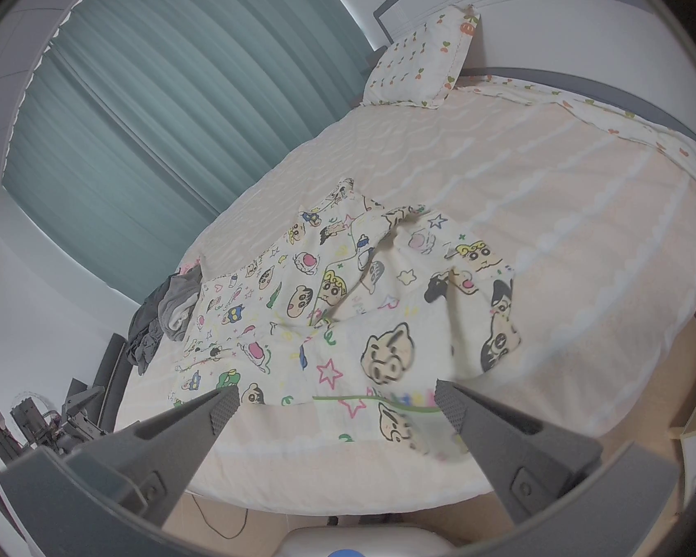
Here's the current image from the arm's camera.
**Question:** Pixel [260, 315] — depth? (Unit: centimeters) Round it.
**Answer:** 33 cm

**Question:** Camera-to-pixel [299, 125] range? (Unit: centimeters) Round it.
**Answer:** 130 cm

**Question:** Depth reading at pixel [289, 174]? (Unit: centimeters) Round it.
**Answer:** 82 cm

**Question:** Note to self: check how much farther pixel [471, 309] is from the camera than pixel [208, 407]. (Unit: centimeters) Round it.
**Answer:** 11 cm

